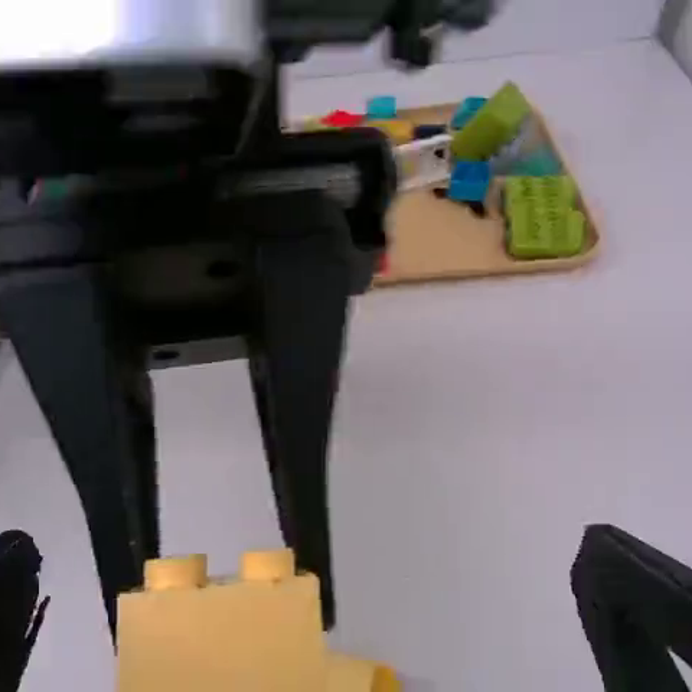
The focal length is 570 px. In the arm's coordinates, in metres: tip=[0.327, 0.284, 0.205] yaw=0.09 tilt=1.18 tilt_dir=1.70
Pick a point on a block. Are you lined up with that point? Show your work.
Block: pixel (221, 640)
Where the gripper would land if lowered straight down: (312, 567)
Gap right in the picture ≈ -0.015 m
Gap up in the picture ≈ -0.012 m
Picture right, in the arm's axes = (cos(yaw), sin(yaw)) = (cos(0.09), sin(0.09)) = (0.996, 0.090)
Picture up, in the arm's axes = (-sin(yaw), cos(yaw)) = (-0.090, 0.996)
Move = gap right × picture right + gap up × picture up = -0.015 × (0.996, 0.090) + (-0.012) × (-0.090, 0.996) = (-0.014, -0.013) m
New position = tip + move = (0.327, 0.284) + (-0.014, -0.013) = (0.313, 0.271) m
Length of the move = √((-0.014)² + (-0.013)²) = 0.019 m
Lined up (within 0.02 m)? 0.019 < 0.02, so yes
